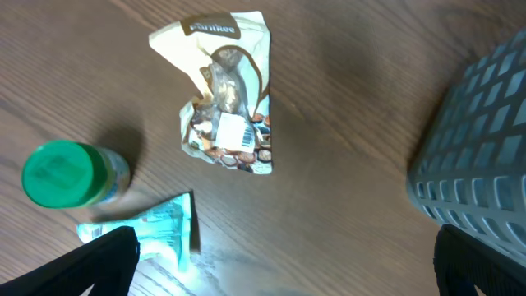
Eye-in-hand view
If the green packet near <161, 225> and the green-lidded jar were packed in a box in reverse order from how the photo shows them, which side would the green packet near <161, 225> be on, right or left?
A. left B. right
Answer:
A
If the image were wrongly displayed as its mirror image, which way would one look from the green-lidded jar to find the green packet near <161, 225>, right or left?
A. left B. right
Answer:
A
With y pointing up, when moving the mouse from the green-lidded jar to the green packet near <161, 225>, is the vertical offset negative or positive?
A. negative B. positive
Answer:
A
